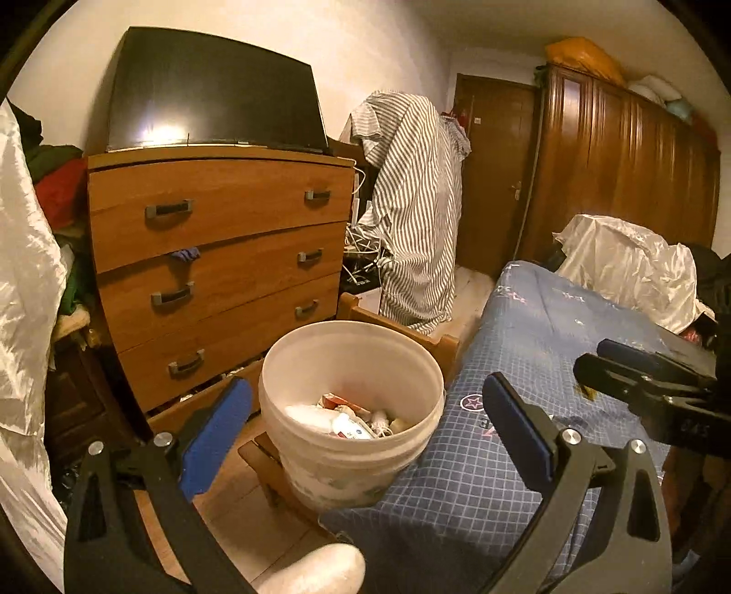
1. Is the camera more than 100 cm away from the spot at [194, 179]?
No
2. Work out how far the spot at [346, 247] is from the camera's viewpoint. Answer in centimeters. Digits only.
100.6
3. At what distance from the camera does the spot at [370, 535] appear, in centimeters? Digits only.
24.2
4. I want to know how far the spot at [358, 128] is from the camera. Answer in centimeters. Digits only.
126.9
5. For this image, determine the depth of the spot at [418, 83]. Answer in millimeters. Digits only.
1658
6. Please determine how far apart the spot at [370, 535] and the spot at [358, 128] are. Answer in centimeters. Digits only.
157.7
